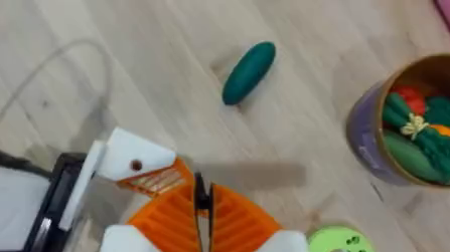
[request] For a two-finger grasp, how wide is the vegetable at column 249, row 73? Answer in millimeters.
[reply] 34 millimeters.
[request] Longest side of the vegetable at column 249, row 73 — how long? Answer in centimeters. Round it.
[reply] 9 centimeters.
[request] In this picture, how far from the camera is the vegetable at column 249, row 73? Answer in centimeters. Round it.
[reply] 44 centimeters.
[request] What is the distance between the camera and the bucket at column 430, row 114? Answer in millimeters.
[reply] 406 millimeters.
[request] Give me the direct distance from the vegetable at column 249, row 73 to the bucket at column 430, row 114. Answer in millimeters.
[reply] 205 millimeters.
